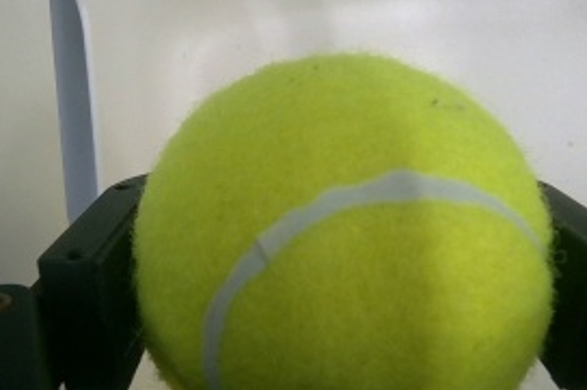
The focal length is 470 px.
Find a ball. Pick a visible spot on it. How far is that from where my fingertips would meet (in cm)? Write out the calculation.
Where the fingertips would meet: at (327, 240), depth ≈ 11.2 cm
Ball: at (342, 263), depth ≈ 5.8 cm
Forward = object depth − fingertip depth = 5.8 − 11.2 = -5.4 cm
Right of the fingertips ≈ -0.3 cm
Down from the fingertips ≈ 0.0 cm
Straight-line distance = √(forward² + right² + down²) = √((-5.4)² + (-0.3)² + 0.0²) = 5.4 cm
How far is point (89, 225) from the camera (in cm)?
8.2
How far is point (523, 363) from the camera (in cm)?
6.8
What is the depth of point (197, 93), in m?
0.229
